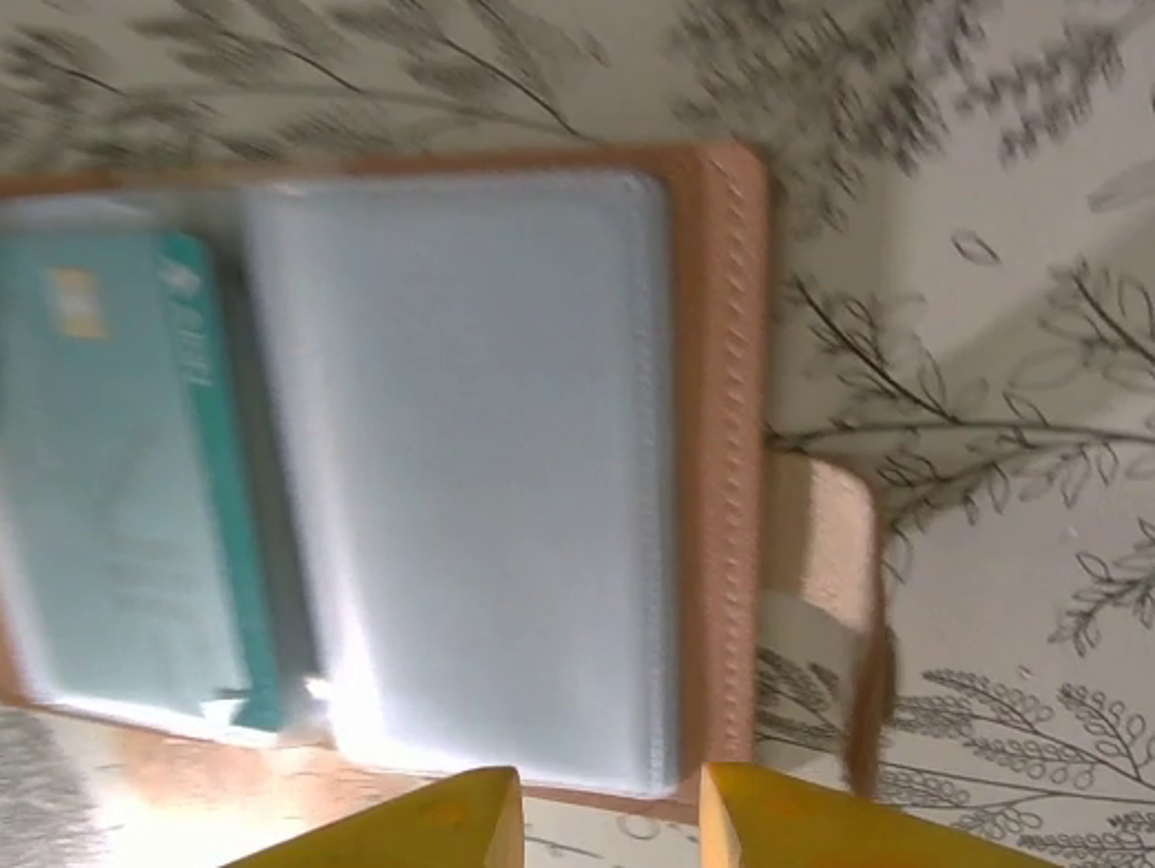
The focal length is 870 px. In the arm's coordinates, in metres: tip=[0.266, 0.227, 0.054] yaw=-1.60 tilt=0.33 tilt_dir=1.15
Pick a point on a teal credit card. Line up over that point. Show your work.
Teal credit card: pixel (87, 333)
Going straight down, the gripper lands at: (685, 645)
Offset right in the image ~ -0.097 m
Offset up in the image ~ 0.043 m
Image right, in the arm's axes = (cos(yaw), sin(yaw)) = (cos(-1.60), sin(-1.60)) = (-0.029, -1.000)
Image up, in the arm's axes = (-sin(yaw), cos(yaw)) = (1.000, -0.029)
Move = offset right * image right + offset up * image up = -0.097 * (-0.029, -1.000) + 0.043 * (1.000, -0.029) = (0.046, 0.096) m
Goal = tip + move = (0.266, 0.227) + (0.046, 0.096) = (0.312, 0.323) m
Length of the move = sqrt(0.046**2 + 0.096**2) = 0.106 m
Lined up to begin with (within 0.02 m)? 0.106 >= 0.02, so no
